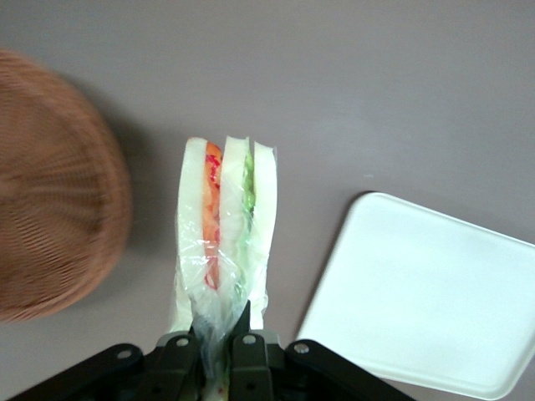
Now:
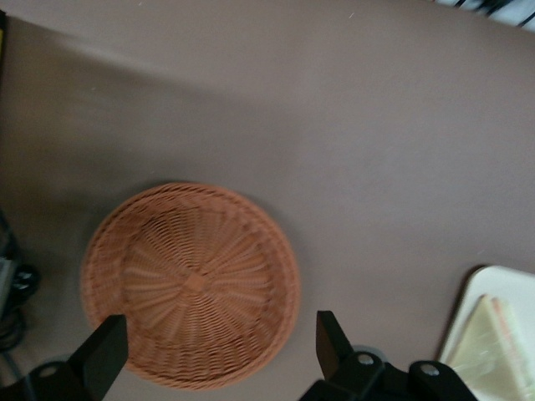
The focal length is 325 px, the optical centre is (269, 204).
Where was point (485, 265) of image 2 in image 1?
[370, 191]
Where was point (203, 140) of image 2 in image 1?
out of view
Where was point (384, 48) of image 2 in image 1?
out of view
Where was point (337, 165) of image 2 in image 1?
[193, 47]
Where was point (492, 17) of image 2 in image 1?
out of view
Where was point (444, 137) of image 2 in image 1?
[331, 24]
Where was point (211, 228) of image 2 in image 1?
[18, 115]
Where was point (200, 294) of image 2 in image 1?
[12, 202]
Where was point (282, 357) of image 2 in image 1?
[127, 287]
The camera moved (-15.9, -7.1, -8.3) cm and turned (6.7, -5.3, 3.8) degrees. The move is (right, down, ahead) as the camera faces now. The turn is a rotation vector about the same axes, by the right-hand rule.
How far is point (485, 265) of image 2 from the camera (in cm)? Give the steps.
In image 1: (370, 191)
Lens distortion: small
With the camera's turn undone = (370, 191) rotated by (-6.7, 5.3, -3.8) degrees = (404, 221)
Shift in x = 404 − 485 = -81 px
Pixels from centre = 404 − 269 = 135 px
Depth = (focal length × move right − pixels from centre × move ahead) / shift = (325 × (-15.9) − 135 × (-8.3)) / (-81) = (-5167.5 − (-1120.5)) / (-81) = -4047 / (-81) = 50.0 cm
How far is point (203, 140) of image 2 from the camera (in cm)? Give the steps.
In image 1: out of view, so can't triangulate
Depth by eye ≈ 46.2 cm
